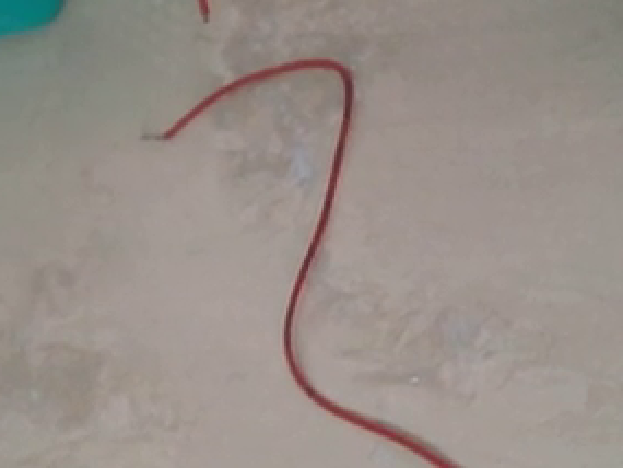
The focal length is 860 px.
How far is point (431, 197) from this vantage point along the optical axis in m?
0.368

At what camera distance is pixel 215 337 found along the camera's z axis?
1.310ft

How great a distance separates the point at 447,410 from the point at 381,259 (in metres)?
0.069

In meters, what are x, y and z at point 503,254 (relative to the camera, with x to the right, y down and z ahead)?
(0.078, 0.008, 0.350)

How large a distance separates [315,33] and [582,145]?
0.137 metres

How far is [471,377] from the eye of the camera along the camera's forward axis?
346mm

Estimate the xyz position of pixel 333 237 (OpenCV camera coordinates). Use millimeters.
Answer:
(10, 1, 384)

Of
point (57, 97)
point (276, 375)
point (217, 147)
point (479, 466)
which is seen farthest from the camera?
point (57, 97)

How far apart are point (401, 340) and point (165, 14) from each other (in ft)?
0.709

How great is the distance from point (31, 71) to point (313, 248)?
0.694ft

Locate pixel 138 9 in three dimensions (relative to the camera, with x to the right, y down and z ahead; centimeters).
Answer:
(-9.3, -12.0, 45.8)

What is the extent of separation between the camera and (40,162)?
1.532 feet

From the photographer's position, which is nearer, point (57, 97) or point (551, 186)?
point (551, 186)

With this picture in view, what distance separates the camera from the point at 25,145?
18.68 inches

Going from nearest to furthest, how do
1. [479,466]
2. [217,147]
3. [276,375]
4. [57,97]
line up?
[479,466], [276,375], [217,147], [57,97]

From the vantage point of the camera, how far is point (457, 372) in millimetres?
348

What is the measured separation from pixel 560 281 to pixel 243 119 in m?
0.169

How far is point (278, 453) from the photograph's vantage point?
375 mm

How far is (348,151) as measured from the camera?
0.389 meters

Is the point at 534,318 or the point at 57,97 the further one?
the point at 57,97

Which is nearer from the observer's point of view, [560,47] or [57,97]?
[560,47]

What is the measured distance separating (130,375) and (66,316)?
5.2cm

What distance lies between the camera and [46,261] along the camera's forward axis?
17.79 inches
